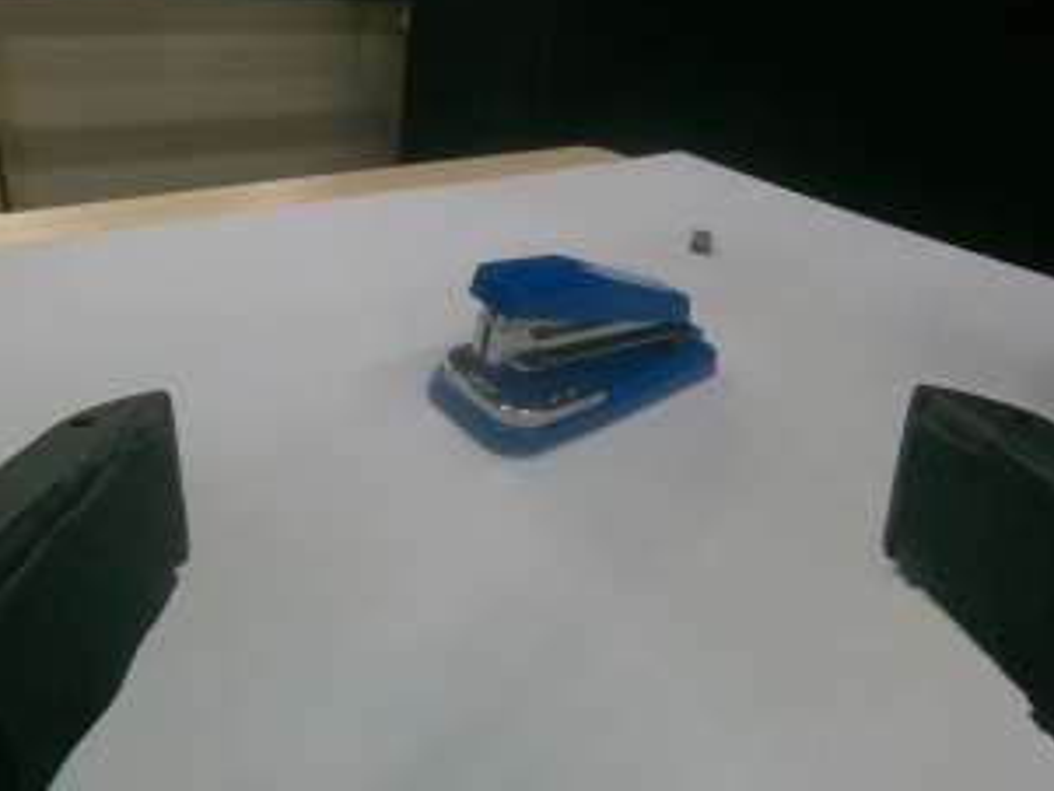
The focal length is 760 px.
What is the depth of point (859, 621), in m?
0.23
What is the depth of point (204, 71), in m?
1.53
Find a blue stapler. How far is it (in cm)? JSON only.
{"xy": [590, 344], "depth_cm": 30.6}
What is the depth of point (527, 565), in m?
0.23
